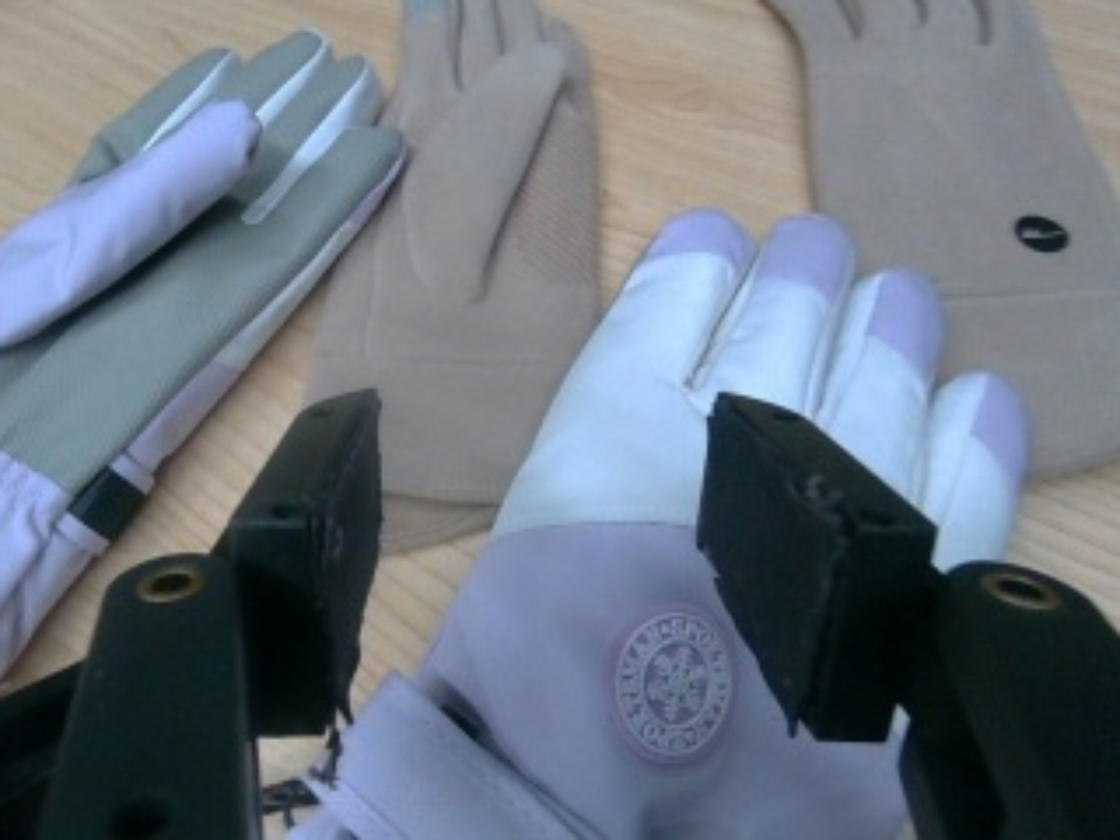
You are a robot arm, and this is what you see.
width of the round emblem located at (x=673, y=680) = 21 millimetres
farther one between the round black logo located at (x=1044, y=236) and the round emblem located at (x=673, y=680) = The round black logo
